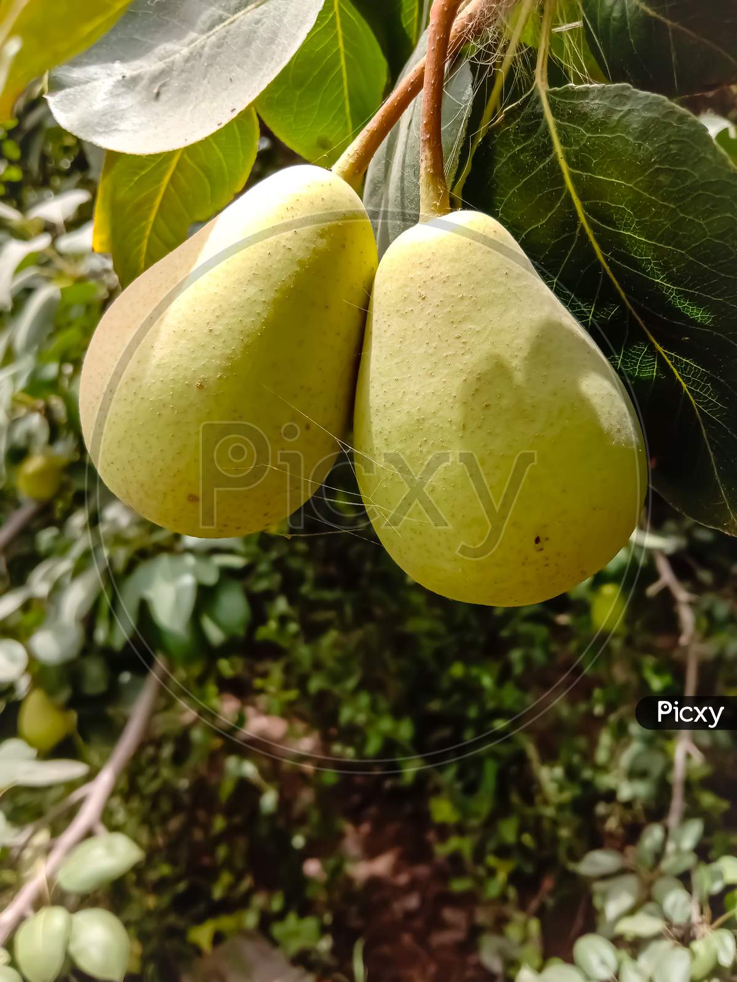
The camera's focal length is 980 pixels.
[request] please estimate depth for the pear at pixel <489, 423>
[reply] 8.1 inches
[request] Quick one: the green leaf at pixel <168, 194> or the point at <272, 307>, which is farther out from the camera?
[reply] the green leaf at pixel <168, 194>
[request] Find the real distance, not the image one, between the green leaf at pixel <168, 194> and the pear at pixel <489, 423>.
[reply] 5.4 inches
